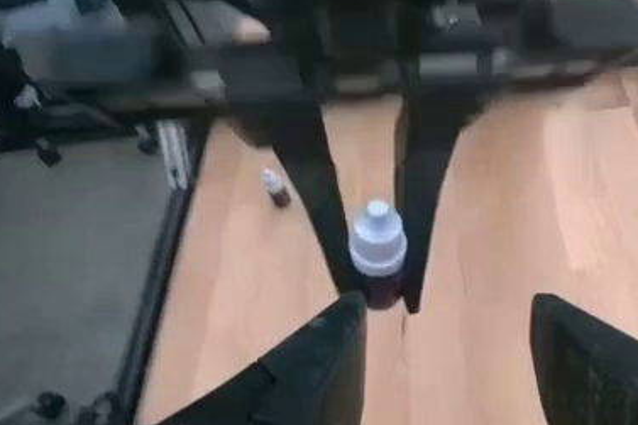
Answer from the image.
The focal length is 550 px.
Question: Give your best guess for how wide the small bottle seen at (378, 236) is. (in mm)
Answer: Approx. 17 millimetres

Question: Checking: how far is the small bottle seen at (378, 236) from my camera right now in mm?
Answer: Approx. 162 millimetres

